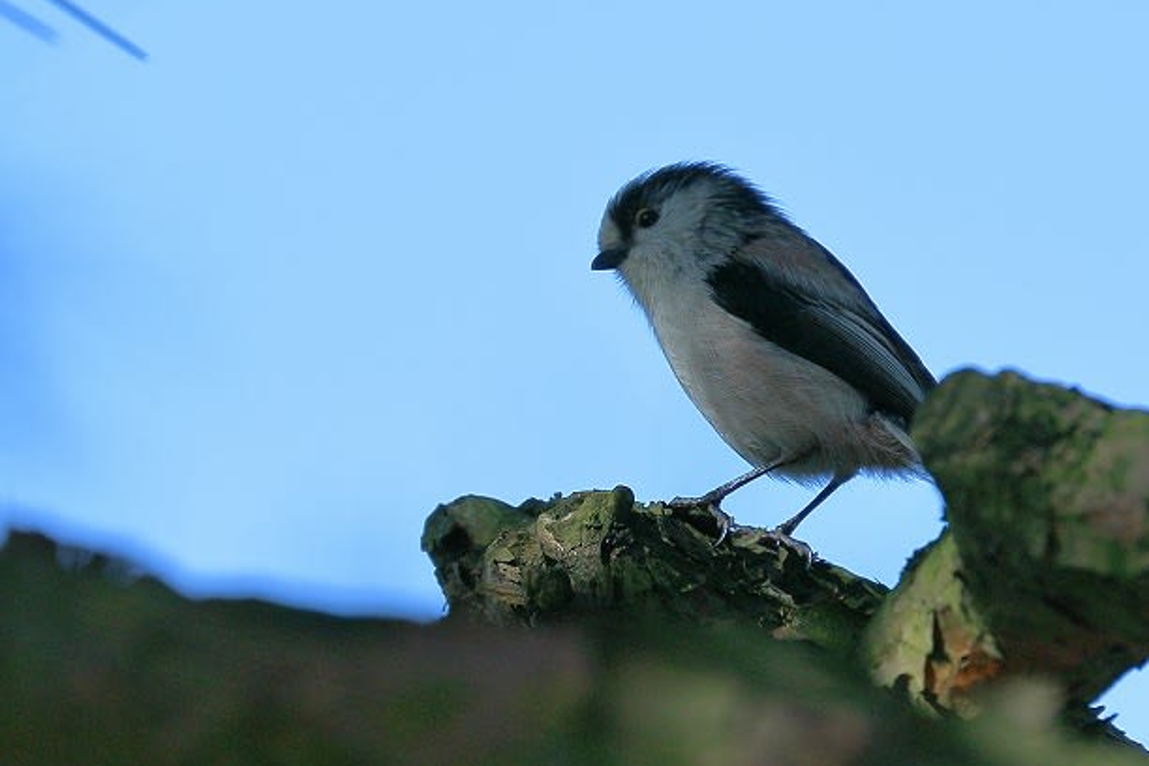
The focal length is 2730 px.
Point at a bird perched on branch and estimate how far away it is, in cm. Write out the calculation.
Pixel: (765, 335)
Edge pixels: (641, 177), (881, 474)
Span in the image = √((881 - 641)² + (474 - 177)²) = 382 px
Actual span ≈ 6.3 cm
Distance = focal length × actual span / span in the image = 2730 × 6.3 / 382 = 45.0 cm
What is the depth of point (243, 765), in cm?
19.9
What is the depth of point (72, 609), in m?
0.200
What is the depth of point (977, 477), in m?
0.238
